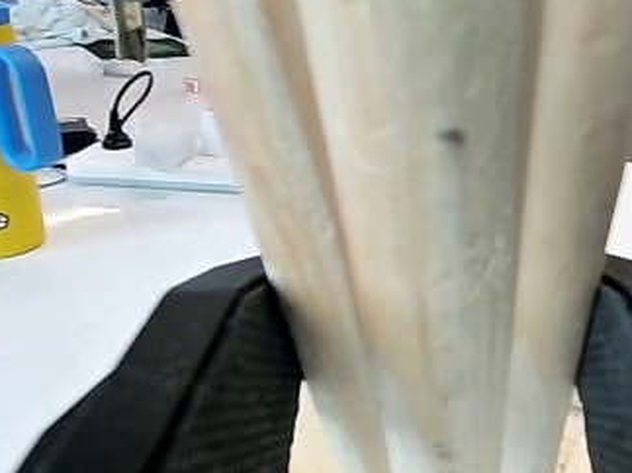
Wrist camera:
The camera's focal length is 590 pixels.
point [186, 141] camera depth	75.7 centimetres
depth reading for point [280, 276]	7.7 centimetres
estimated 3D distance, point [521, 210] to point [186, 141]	72.7 centimetres
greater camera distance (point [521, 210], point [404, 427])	point [404, 427]
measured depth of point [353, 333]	7.7 centimetres
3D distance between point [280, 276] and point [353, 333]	1.2 centimetres
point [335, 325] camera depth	7.8 centimetres
